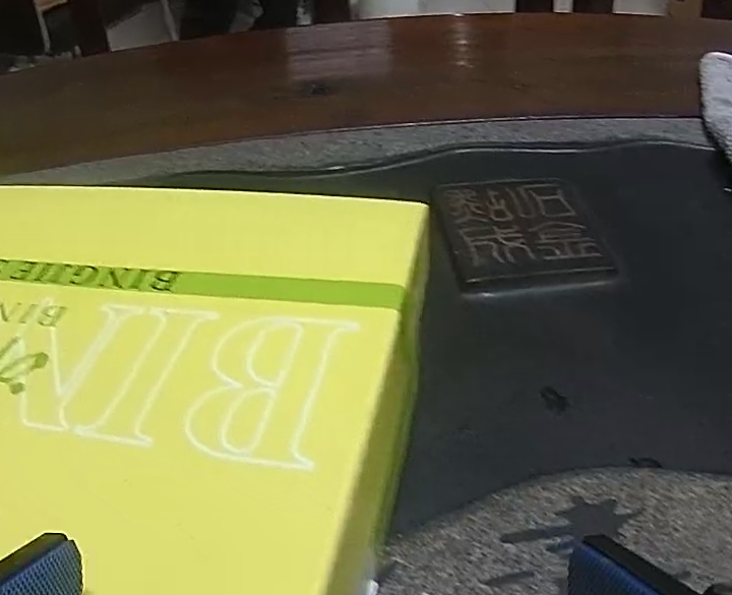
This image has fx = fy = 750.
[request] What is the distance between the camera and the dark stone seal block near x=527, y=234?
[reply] It's roughly 42.6 centimeters from the lens.
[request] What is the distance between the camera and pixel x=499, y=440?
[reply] It's roughly 31.7 centimeters from the lens.
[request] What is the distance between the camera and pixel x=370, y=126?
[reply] It's roughly 52.6 centimeters from the lens.
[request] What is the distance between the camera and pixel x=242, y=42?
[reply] It's roughly 65.8 centimeters from the lens.
